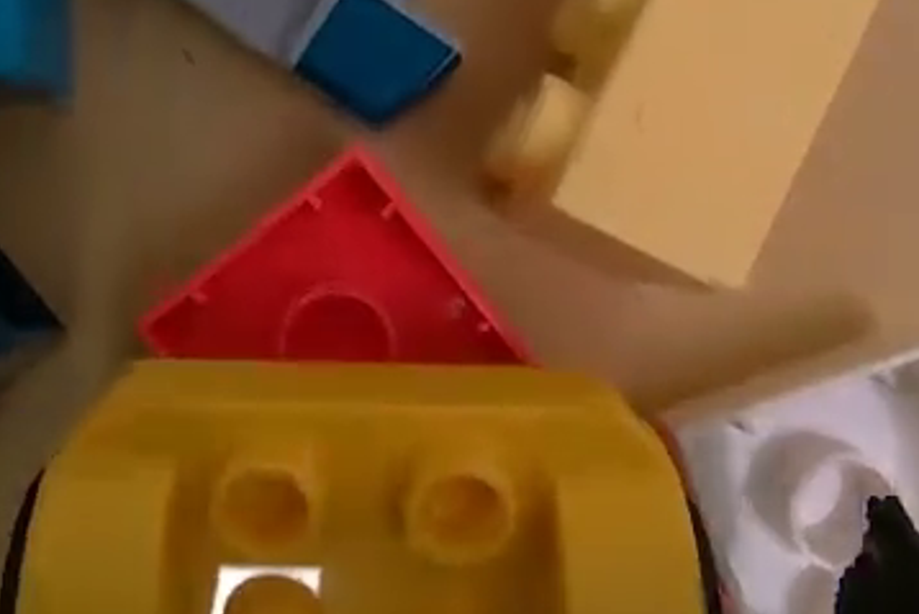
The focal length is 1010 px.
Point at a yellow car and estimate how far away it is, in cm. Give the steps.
Position in the image: (352, 453)
Opposite edges: (19, 592), (704, 592)
Size in the image = 704 - 19 = 685 px
Real size ~ 5.6 cm
Distance = focal length * real size / size in the image = 1010 * 5.6 / 685 = 8.3 cm
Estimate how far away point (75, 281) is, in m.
0.12
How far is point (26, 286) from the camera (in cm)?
11.9
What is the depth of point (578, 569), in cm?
8.2
